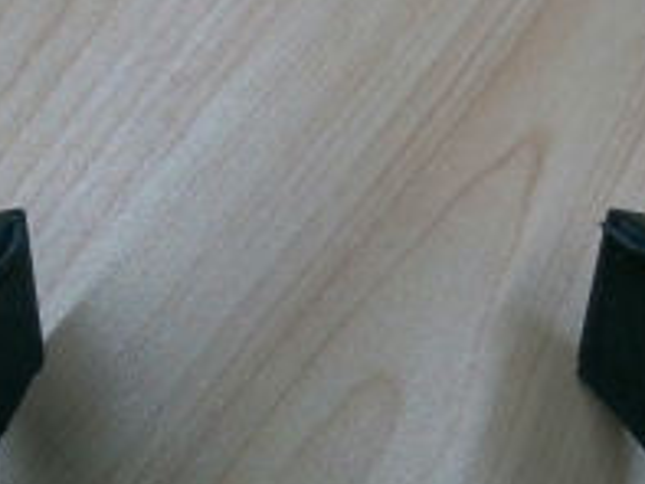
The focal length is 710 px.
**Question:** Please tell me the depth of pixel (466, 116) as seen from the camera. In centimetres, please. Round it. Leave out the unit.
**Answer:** 12

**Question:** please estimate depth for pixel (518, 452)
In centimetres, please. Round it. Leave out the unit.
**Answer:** 10

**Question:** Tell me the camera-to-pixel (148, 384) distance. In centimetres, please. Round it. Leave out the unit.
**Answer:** 10

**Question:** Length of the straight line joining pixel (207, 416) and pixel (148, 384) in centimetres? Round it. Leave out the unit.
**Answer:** 1

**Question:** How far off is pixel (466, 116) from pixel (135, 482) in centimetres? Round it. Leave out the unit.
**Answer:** 8

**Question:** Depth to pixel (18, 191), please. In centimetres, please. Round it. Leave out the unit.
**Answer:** 11

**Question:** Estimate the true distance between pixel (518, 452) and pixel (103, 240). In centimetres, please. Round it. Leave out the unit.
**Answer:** 7

